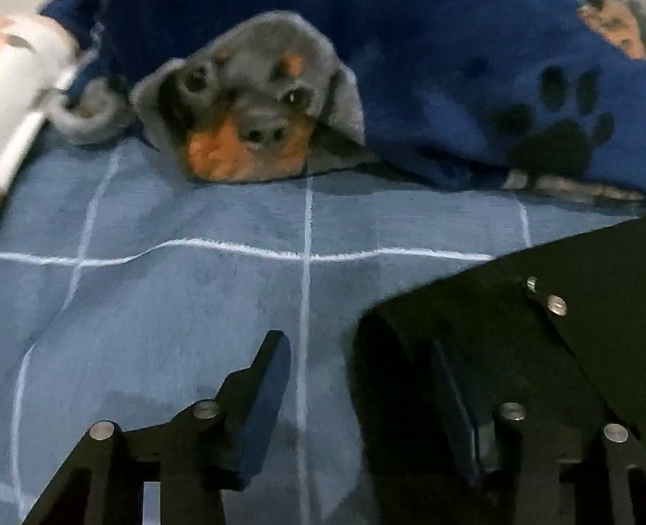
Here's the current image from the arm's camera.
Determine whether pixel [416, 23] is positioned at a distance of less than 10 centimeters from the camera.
no
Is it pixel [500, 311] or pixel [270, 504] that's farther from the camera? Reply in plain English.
Given pixel [500, 311] and pixel [270, 504], the farther one from the lens is pixel [500, 311].
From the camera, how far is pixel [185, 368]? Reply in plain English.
The depth of pixel [185, 368] is 13.6 centimeters.
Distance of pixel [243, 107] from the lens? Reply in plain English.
The z-distance from the camera to pixel [243, 107] is 15.6 centimeters.
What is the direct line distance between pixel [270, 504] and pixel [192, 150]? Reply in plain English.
The distance of pixel [270, 504] from pixel [192, 150] is about 16.1 centimeters.
